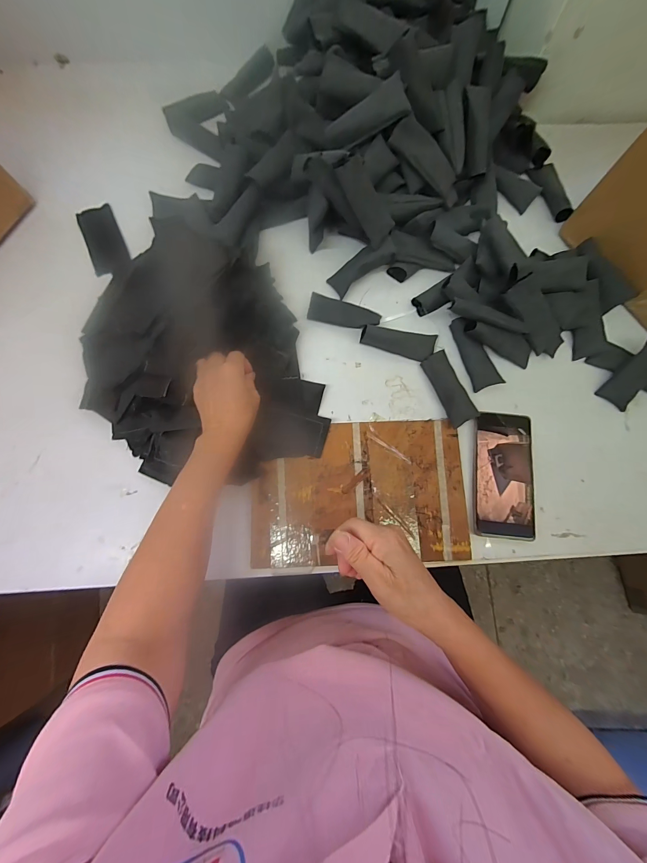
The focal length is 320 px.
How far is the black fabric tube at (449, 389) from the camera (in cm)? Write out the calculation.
Opposite edges: (429, 356), (466, 422)
Actual size across the line of sight ≈ 10.3 cm
Size in pixels = √((466 - 429)² + (422 - 356)²) = 76 px
Depth = focal length · actual size / size in pixels = 320 · 10.3 / 76 = 43.4 cm
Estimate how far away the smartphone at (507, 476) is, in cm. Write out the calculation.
Opposite edges: (504, 414), (503, 538)
Actual size across the line of sight ≈ 16.0 cm
Size in pixels = √((504 - 503)² + (538 - 414)²) = 124 px
Depth = focal length · actual size / size in pixels = 320 · 16.0 / 124 = 41.3 cm
